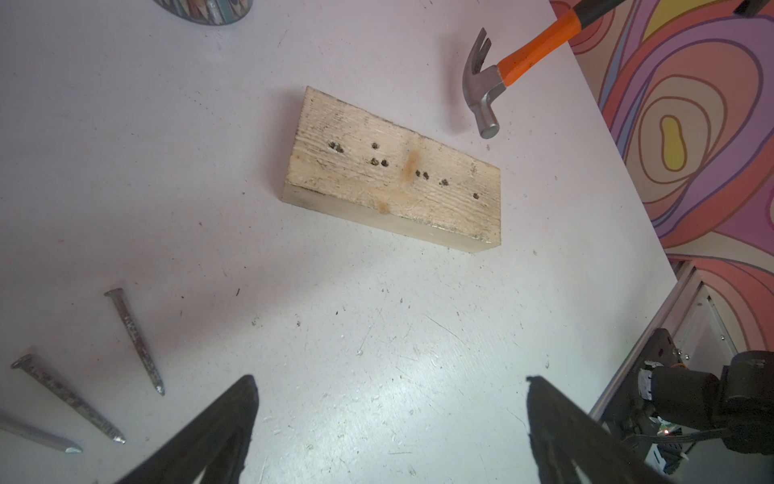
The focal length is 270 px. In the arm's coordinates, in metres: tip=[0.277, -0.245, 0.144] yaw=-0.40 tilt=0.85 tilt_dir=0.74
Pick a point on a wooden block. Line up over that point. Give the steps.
Wooden block: pixel (394, 176)
Spot straight below the gripper: (315, 354)
Gap right in the image ≈ 0.047 m
Gap up in the image ≈ 0.131 m
Image right, in the arm's axes = (cos(yaw), sin(yaw)) = (cos(-0.40), sin(-0.40)) = (0.921, -0.389)
Image up, in the arm's axes = (-sin(yaw), cos(yaw)) = (0.389, 0.921)
Move = gap right × image right + gap up × image up = 0.047 × (0.921, -0.389) + 0.131 × (0.389, 0.921) = (0.094, 0.102) m
New position = tip + move = (0.277, -0.245) + (0.094, 0.102) = (0.371, -0.143) m
Distance to move = √(0.094² + 0.102²) = 0.139 m
Lined up before the move (within 0.02 m)? 0.139 ≥ 0.02, so no
